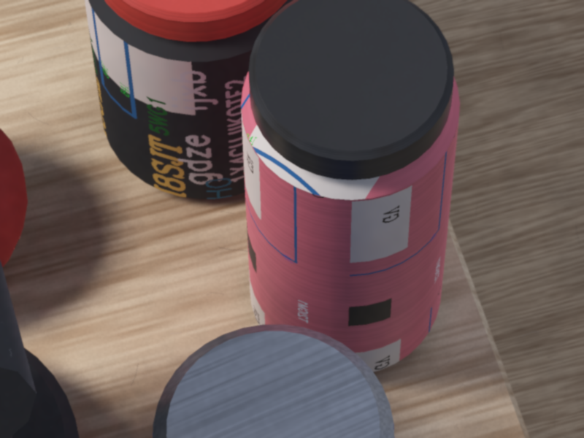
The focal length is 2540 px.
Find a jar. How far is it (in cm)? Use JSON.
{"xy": [350, 171], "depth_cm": 70.9}
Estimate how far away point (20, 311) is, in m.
0.842
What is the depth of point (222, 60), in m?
0.778
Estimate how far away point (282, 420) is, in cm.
69.0
